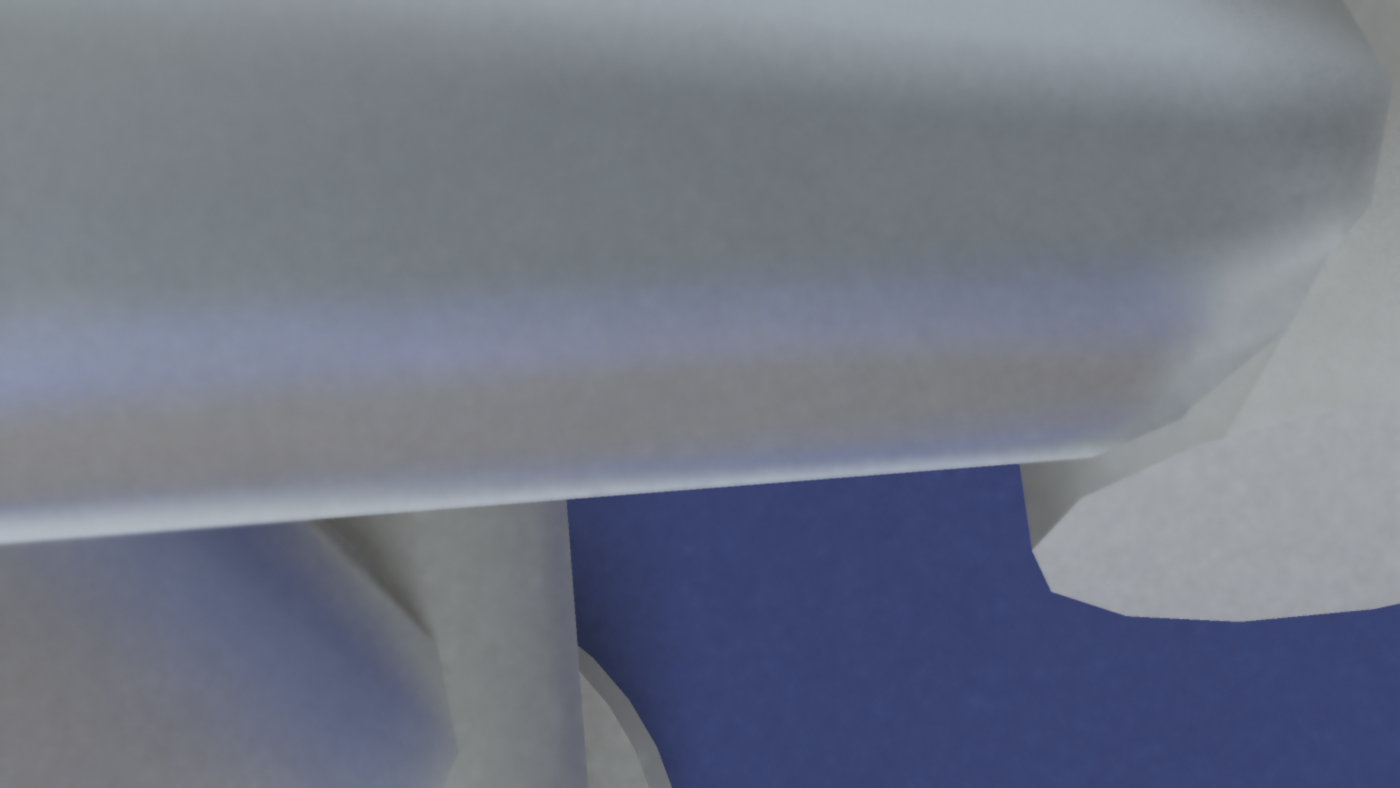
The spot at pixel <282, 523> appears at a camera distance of 12.4 inches.
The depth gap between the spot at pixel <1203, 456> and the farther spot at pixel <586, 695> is 6.0 inches.
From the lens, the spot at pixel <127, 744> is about 11.0 inches away.
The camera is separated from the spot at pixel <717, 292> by 9.9 inches.
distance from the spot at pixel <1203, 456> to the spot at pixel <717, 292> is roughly 3.7 inches
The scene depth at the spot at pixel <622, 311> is 9.6 inches.
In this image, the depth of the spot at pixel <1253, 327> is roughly 12.2 inches.
